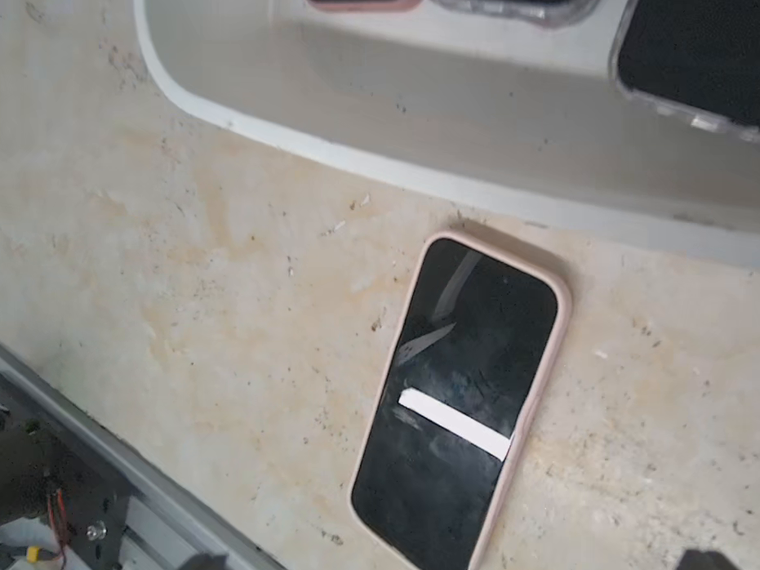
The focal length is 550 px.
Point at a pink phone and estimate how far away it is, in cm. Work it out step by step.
Pixel: (477, 340)
Endpoints: (399, 554), (507, 252)
Size in the image = sqrt((507 - 399)**2 + (554 - 252)**2) = 321 px
Real size ~ 15.0 cm
Distance from the camera = focal length * real size / size in the image = 550 * 15.0 / 321 = 25.7 cm
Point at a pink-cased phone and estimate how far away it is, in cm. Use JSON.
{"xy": [516, 262], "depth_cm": 23.8}
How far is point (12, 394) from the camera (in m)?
0.44
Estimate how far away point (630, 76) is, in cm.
18.2
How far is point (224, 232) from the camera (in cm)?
33.7
